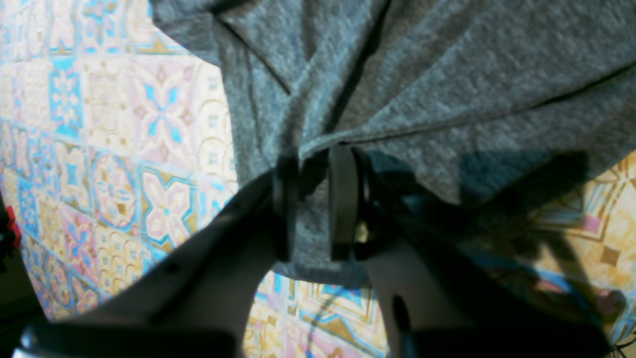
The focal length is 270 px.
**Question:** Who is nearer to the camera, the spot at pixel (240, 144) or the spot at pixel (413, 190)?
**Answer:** the spot at pixel (413, 190)

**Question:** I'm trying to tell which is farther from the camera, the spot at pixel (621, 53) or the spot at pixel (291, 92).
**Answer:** the spot at pixel (291, 92)

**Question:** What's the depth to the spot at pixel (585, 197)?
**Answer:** 4.6 in

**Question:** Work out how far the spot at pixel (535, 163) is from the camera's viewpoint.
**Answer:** 4.7 in

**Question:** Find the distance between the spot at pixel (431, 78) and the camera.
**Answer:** 5.2 in

